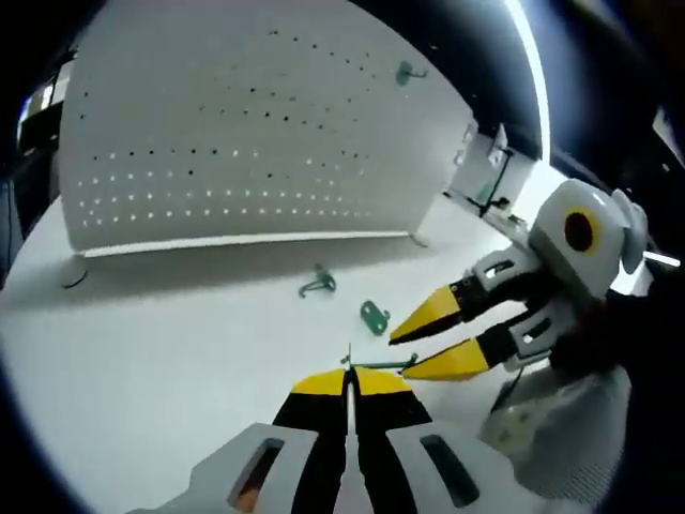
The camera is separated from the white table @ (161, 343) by 141 millimeters.
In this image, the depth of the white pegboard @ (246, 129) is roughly 209 millimeters.
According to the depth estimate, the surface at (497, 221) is 2871 millimeters from the camera.
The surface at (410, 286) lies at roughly 368 millimeters from the camera.
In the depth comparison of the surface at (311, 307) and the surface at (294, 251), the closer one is the surface at (311, 307).
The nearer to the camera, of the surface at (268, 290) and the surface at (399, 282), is the surface at (268, 290).
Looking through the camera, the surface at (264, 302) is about 233 millimeters away.
